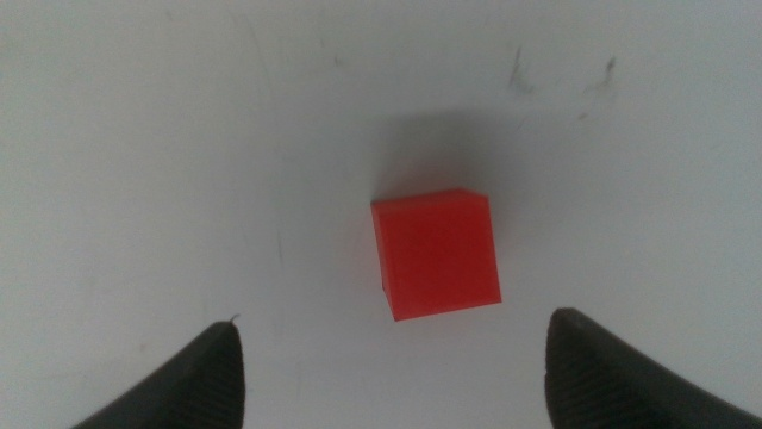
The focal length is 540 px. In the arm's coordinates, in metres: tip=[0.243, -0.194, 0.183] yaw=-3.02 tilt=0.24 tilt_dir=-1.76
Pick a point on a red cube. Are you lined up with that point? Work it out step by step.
Red cube: at (435, 253)
Going straight down, the gripper lands at: (369, 229)
Gap right in the image: about 0.027 m
Gap up in the image: about -0.005 m
Image right, in the arm's axes = (cos(yaw), sin(yaw)) = (cos(-3.02), sin(-3.02)) = (-0.993, -0.121)
Image up, in the arm's axes = (-sin(yaw), cos(yaw)) = (0.121, -0.993)
Move = gap right * image right + gap up * image up = 0.027 * (-0.993, -0.121) + (-0.005) * (0.121, -0.993) = (-0.027, 0.002) m
Target = tip + move = (0.243, -0.194) + (-0.027, 0.002) = (0.216, -0.192) m
Distance to move = sqrt((-0.027)^2 + 0.002^2) = 0.027 m
Lined up (within 0.02 m)? 0.027 >= 0.02, so no
